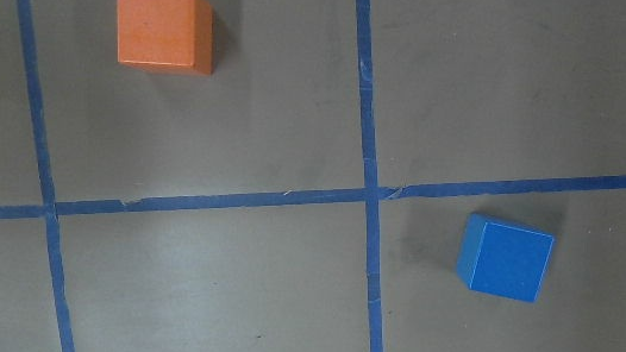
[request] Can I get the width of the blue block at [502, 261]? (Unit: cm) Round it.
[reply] roughly 6 cm
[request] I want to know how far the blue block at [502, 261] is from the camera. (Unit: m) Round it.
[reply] The blue block at [502, 261] sits about 0.38 m away.
